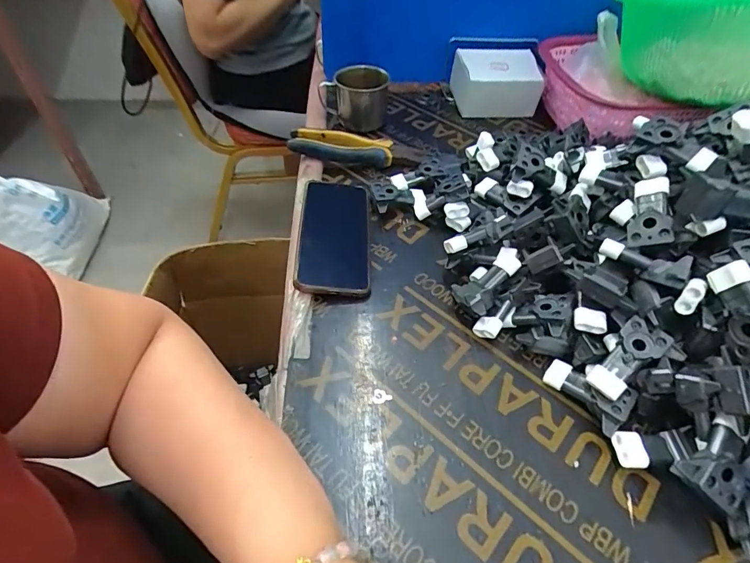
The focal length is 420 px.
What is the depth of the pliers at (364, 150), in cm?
55.5
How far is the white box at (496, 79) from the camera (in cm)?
65.3
